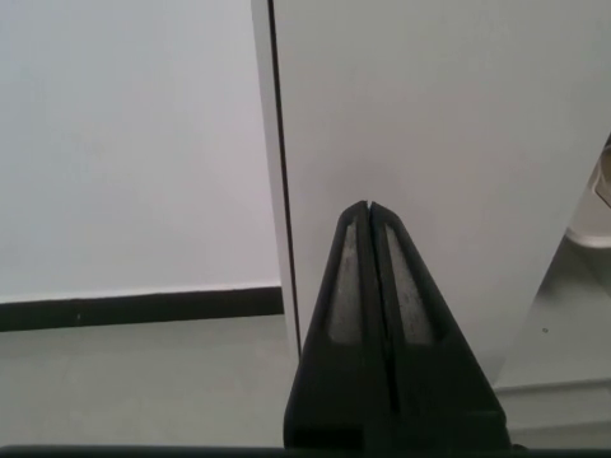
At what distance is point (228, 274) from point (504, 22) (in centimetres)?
57.2

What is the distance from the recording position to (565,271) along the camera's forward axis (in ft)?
2.045

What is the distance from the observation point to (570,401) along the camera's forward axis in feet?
1.941

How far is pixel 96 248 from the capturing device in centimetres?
66.6

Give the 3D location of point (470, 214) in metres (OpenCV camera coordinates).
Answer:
(0.123, -0.011, 0.305)

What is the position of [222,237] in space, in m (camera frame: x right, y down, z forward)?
(-0.127, 0.013, 0.659)

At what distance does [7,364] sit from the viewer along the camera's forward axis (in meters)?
0.713

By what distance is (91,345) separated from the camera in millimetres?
729

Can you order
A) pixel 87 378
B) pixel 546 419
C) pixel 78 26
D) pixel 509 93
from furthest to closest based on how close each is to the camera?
pixel 87 378, pixel 546 419, pixel 78 26, pixel 509 93

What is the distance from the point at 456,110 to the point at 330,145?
80 millimetres

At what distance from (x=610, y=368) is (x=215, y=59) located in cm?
61.8

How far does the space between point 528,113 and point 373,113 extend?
10.1cm

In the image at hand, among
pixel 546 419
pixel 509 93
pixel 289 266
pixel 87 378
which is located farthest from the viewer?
pixel 87 378

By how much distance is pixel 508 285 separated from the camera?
1.185 feet

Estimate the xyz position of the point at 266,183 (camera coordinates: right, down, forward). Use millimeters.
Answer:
(-54, -63, 597)

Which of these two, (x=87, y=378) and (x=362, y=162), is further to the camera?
(x=87, y=378)

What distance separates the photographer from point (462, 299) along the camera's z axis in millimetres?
369

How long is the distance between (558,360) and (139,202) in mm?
608

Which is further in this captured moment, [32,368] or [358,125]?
[32,368]

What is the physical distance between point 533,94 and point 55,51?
1.617ft

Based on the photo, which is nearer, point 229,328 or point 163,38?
point 163,38

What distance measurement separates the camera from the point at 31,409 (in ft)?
2.150

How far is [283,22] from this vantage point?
0.700 ft
